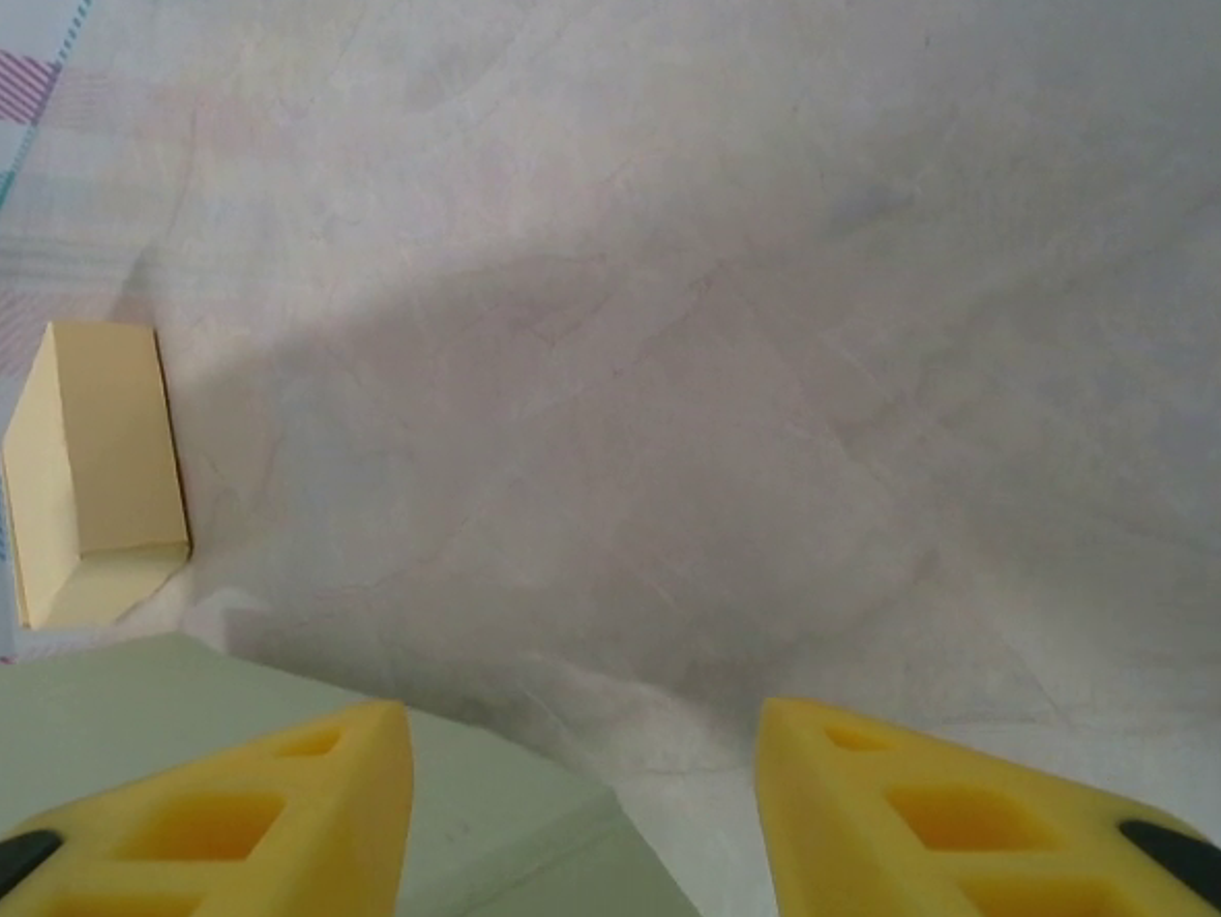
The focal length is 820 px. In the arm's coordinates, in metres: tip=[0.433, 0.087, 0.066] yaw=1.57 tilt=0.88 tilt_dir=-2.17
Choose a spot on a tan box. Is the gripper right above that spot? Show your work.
Tan box: pixel (92, 464)
Where the gripper would land: (818, 648)
Error right in the image ≈ -0.301 m
Error up in the image ≈ 0.025 m
Image right, in the arm's axes = (cos(yaw), sin(yaw)) = (cos(1.57), sin(1.57)) = (0.001, 1.000)
Image up, in the arm's axes = (-sin(yaw), cos(yaw)) = (-1.000, 0.001)
Move = error right * image right + error up * image up = -0.301 * (0.001, 1.000) + 0.025 * (-1.000, 0.001) = (-0.025, -0.301) m
Target = tip + move = (0.433, 0.087) + (-0.025, -0.301) = (0.408, -0.214) m
Length of the move = sqrt((-0.025)^2 + (-0.301)^2) = 0.302 m
Lined up (within 0.02 m)? 0.302 >= 0.02, so no
